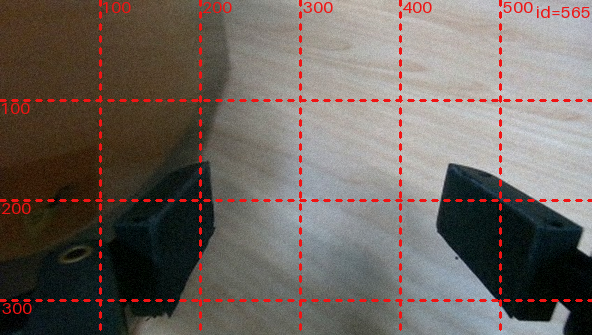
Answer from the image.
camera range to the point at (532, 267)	6.5 cm
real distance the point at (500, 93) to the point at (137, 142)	20.6 cm
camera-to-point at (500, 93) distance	17.3 cm
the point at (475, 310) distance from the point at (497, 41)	17.4 cm
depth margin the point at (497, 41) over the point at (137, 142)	3.4 cm
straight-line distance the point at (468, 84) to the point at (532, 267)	14.2 cm
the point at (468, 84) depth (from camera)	17.8 cm
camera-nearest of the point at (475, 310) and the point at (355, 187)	the point at (475, 310)
